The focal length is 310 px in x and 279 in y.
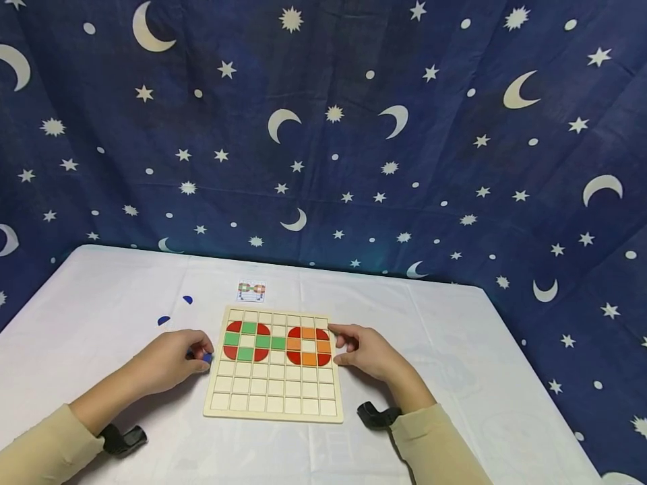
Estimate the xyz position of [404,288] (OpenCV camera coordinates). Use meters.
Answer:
(0.198, 0.127, 0.804)

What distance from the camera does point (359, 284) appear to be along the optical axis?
0.783m

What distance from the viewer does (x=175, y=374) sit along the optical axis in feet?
1.406

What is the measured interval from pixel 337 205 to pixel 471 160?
0.288m

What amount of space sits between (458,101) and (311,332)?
55.7cm

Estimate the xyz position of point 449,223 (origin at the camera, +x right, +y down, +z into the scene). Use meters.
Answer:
(0.293, -0.050, 0.775)

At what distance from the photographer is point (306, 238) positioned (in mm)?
758

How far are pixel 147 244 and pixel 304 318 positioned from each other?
1.378 ft

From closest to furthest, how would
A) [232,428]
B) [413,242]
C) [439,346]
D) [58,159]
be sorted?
[232,428]
[58,159]
[439,346]
[413,242]

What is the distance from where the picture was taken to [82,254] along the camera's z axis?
66.3 centimetres

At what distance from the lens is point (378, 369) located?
52.1 cm

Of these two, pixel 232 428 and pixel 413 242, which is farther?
pixel 413 242

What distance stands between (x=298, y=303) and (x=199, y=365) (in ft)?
0.828

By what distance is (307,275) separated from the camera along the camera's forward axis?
30.12 inches

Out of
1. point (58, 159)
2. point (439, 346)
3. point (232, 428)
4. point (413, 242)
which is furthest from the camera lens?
point (413, 242)

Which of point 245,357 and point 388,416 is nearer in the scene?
point 388,416

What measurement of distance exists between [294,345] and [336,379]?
0.098 m

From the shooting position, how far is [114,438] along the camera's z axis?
1.250 feet

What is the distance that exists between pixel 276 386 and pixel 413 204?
507mm

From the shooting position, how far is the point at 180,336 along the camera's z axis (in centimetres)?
45.9

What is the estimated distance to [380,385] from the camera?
22.85 inches

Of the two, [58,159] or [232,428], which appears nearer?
[232,428]

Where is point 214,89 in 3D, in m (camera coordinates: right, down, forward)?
(-0.184, -0.287, 0.514)
